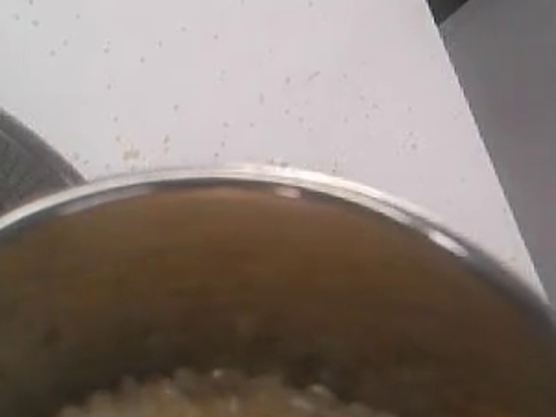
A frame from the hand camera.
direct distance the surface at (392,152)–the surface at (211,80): 130 mm
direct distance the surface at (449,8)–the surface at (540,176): 229 mm
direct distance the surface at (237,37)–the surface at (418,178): 136 mm
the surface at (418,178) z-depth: 548 mm
